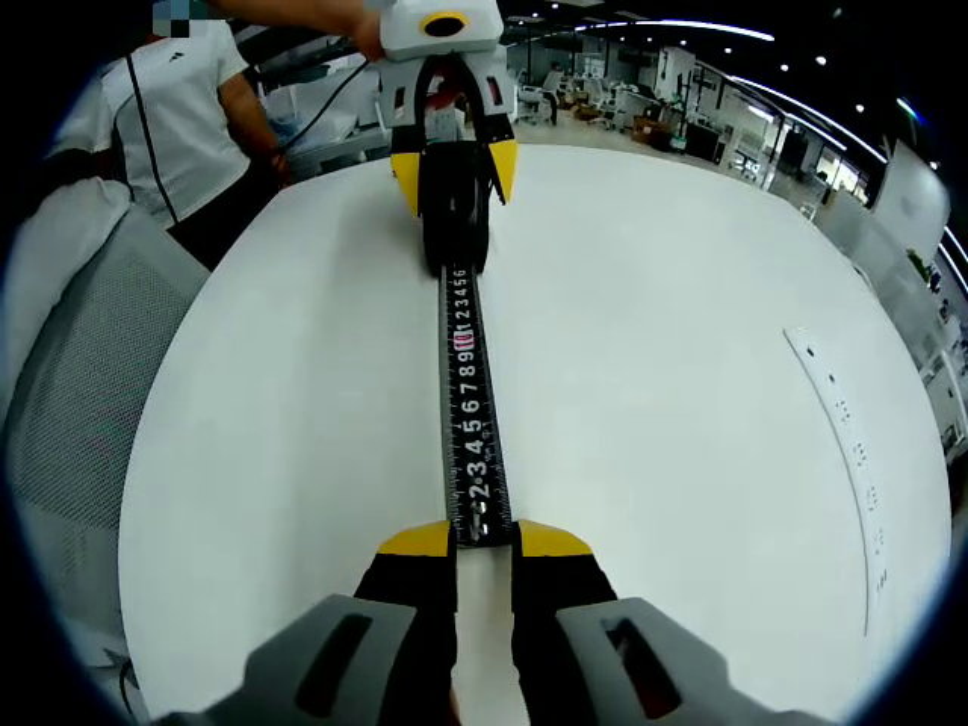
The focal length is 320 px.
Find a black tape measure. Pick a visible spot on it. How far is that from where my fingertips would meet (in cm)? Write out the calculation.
Where the fingertips would meet: pixel (499, 518), depth ≈ 12.5 cm
Black tape measure: pixel (478, 507), depth ≈ 11.5 cm
Forward = object depth − fingertip depth = 11.5 − 12.5 = -1.0 cm
Right of the fingertips ≈ -0.8 cm
Down from the fingertips ≈ -1.0 cm
Total distance = √(forward² + right² + down²) = √((-1.0)² + (-0.8)² + (-1.0)²) = 1.6 cm
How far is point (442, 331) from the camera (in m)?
0.172
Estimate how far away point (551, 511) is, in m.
0.129
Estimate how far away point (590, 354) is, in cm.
17.8
